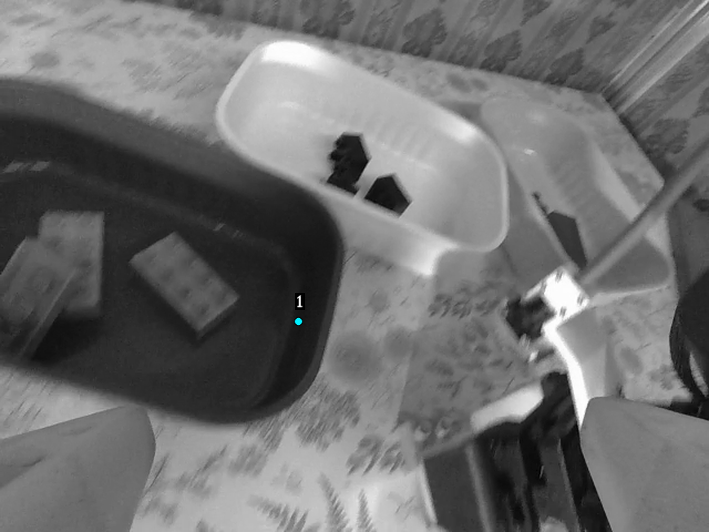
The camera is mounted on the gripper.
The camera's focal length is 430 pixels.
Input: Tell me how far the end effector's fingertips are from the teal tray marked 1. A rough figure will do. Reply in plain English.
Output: 21 centimeters from the fingertips.
